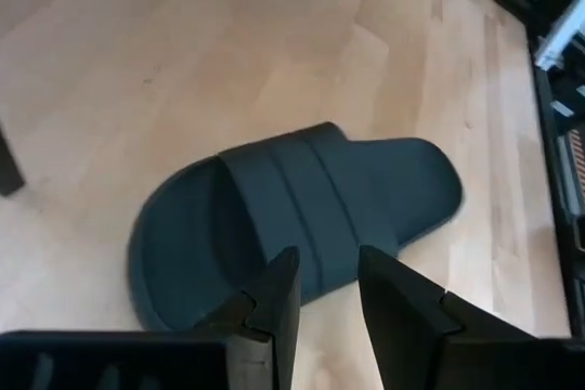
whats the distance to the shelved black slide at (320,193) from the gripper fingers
Approximately 0.065 meters.

